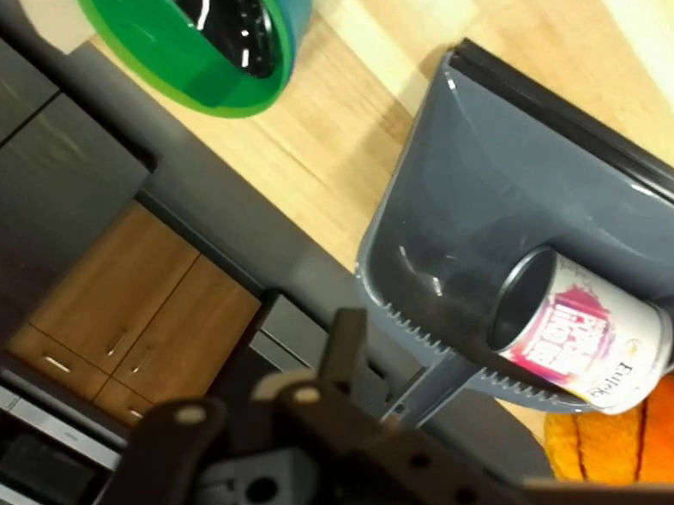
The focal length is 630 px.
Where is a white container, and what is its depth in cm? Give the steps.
Location: (603, 342)
Opposite edges: (554, 385), (610, 283)
Span in pixels = sqrt((610 - 554)**2 + (385 - 283)**2) = 116 px
True span ~ 7.2 cm
Depth = focal length * true span / span in pixels = 630 * 7.2 / 116 = 39.1 cm
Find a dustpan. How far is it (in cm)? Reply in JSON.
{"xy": [520, 165], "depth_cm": 37.2}
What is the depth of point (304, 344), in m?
2.665
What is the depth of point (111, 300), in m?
2.209
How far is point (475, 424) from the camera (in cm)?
277.1
